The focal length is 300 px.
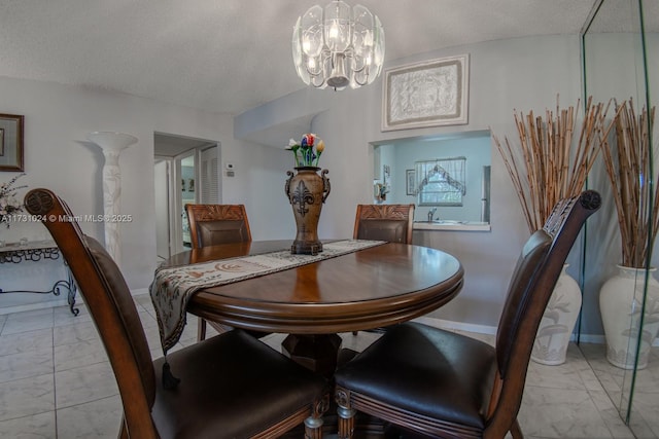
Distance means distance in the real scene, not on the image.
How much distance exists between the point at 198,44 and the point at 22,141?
7.13ft

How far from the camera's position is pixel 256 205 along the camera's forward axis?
4.91 meters

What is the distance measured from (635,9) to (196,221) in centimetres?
276

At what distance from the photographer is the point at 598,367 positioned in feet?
6.43

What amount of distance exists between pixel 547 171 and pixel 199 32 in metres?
2.78

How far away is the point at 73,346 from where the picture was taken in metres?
2.29

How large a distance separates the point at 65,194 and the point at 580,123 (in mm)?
4864

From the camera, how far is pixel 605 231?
219cm

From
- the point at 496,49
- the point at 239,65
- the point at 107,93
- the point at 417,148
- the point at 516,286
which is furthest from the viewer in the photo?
the point at 417,148

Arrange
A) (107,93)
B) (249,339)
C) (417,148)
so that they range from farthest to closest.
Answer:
(417,148) > (107,93) > (249,339)

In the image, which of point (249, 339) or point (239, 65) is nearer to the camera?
point (249, 339)

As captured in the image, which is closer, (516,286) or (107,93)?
(516,286)

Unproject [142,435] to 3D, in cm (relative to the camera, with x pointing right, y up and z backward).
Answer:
(-43, -50, -70)

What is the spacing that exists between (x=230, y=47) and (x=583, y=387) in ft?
11.4

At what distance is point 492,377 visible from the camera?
953 mm

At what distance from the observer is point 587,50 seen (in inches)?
88.3

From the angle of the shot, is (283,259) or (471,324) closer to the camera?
(283,259)

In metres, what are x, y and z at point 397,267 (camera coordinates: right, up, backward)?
(0.27, -0.19, -1.20)

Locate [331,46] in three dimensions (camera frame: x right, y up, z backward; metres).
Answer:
(0.01, 0.97, -1.70)

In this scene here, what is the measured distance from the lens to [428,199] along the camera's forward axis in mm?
5312

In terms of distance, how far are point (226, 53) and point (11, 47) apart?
67.9 inches

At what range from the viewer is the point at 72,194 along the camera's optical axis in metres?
3.33

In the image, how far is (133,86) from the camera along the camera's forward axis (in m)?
3.39
